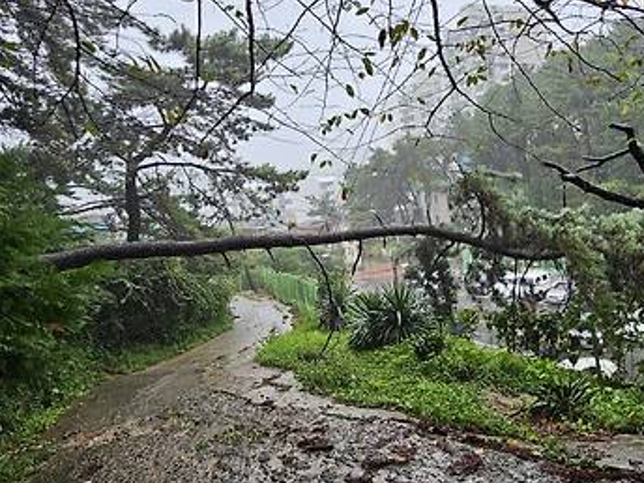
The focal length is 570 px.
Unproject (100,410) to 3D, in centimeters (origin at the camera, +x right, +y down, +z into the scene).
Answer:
(-299, 229, 831)

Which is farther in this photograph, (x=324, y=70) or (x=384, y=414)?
(x=384, y=414)

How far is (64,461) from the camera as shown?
5935mm

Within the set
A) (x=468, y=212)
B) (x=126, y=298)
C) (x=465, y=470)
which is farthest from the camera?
(x=126, y=298)

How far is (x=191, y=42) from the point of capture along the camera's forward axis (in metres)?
11.3

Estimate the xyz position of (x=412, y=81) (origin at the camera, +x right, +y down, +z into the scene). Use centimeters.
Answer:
(45, -79, 277)

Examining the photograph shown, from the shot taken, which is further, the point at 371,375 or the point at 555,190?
the point at 555,190

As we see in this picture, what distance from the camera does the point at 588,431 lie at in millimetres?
5344

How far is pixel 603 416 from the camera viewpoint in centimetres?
556

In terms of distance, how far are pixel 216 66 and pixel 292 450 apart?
307 inches

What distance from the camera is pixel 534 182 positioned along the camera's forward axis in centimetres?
2419

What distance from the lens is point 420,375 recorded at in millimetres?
7979

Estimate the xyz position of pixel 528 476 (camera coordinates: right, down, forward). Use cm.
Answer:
(153, 172, 419)

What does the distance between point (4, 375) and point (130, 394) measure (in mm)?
6742

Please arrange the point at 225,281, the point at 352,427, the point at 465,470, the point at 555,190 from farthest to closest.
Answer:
1. the point at 555,190
2. the point at 225,281
3. the point at 352,427
4. the point at 465,470

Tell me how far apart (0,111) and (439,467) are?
6949 millimetres

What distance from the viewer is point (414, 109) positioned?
247 cm

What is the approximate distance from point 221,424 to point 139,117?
3.94 meters

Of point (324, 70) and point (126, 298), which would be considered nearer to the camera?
point (324, 70)

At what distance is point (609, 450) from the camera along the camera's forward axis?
4720 millimetres

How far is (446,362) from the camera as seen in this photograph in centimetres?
804

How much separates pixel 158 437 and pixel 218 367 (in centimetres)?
434

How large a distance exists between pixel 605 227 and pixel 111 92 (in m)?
5.81
